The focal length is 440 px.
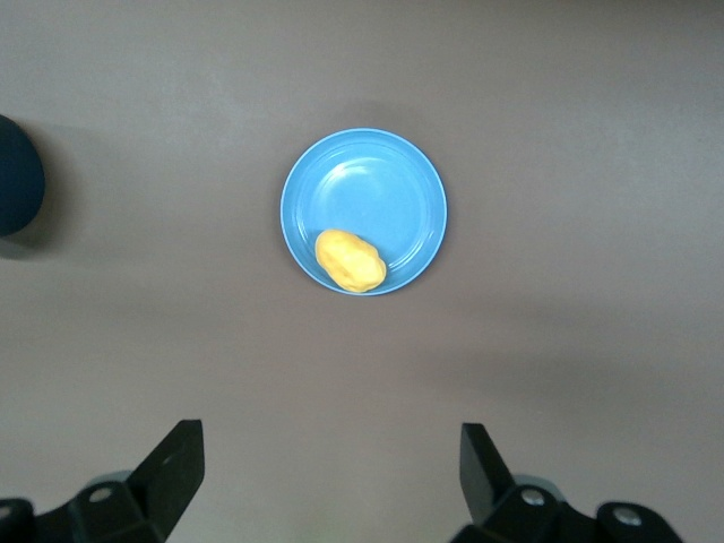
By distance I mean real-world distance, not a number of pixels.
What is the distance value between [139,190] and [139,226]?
0.153ft

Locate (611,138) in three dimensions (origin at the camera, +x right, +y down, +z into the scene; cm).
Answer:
(29.3, -16.0, 51.6)

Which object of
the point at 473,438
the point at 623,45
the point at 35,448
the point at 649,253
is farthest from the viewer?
the point at 35,448

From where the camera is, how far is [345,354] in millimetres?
582

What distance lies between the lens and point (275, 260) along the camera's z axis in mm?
565

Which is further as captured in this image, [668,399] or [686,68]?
[668,399]

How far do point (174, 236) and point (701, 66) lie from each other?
26.16 inches

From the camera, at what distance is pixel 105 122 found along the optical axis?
546 mm

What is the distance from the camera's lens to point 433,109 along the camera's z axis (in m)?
0.522

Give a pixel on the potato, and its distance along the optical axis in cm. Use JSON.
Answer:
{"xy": [348, 260], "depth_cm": 50.5}

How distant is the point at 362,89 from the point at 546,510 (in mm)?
506

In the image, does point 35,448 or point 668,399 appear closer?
point 668,399

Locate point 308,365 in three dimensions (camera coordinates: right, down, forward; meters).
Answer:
(-0.076, 0.124, 0.588)

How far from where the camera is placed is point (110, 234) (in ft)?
1.876

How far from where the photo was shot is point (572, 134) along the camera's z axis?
0.518 m

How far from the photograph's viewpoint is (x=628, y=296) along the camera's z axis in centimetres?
54.8

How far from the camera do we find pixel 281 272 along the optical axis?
1.863 ft

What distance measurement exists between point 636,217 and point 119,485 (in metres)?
0.589
